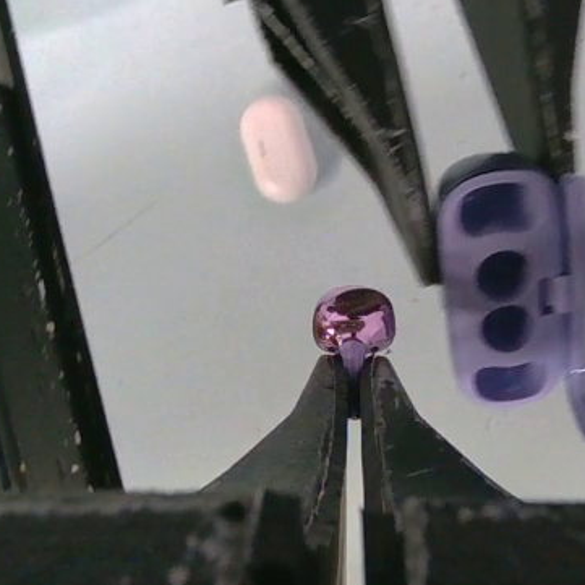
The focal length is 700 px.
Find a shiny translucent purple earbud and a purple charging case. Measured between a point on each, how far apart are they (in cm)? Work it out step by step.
Shiny translucent purple earbud: at (352, 316), depth: about 14.7 cm
Purple charging case: at (553, 292), depth: about 15.6 cm
Difference in the image plane: about 4.5 cm
Depth difference = 15.6 - 14.7 = 0.9 cm
Total distance = sqrt(difference in the image plane^2 + depth difference^2) = sqrt(4.5^2 + 0.9^2) = 4.6 cm
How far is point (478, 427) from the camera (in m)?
0.425
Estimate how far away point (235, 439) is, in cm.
45.0
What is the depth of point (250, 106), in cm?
44.8
